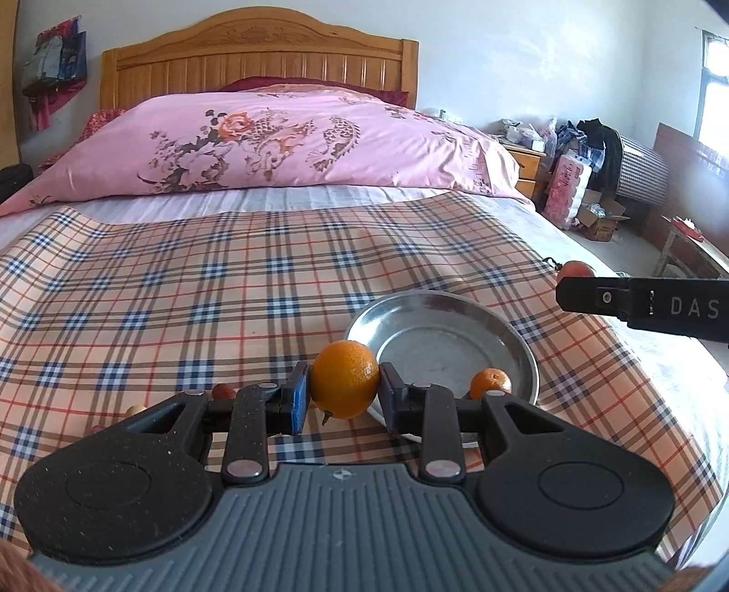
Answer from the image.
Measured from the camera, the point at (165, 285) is 443 mm away.
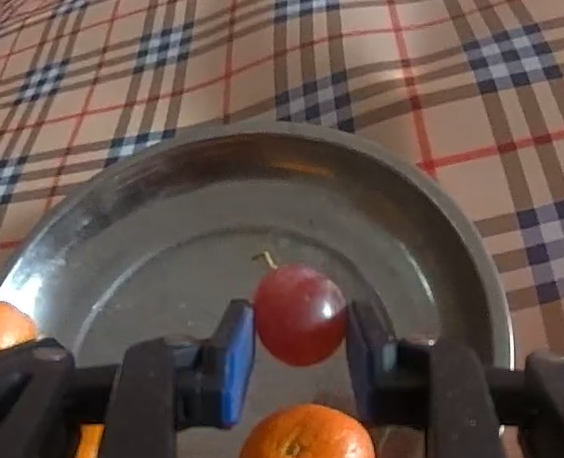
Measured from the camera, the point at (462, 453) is 65 mm away.
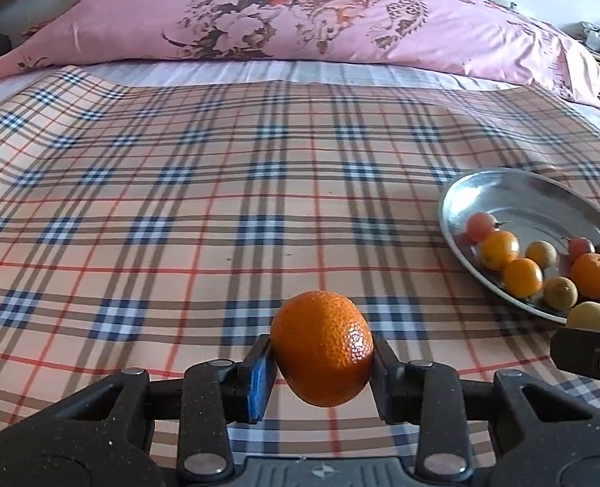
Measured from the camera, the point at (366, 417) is 211 mm away.
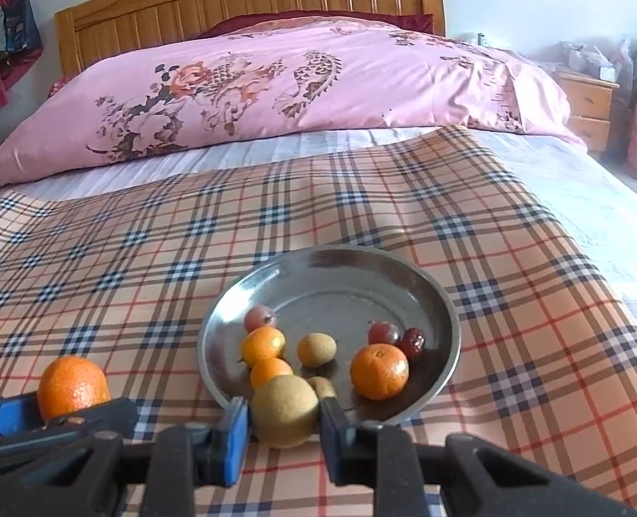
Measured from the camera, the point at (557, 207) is 557 mm away.
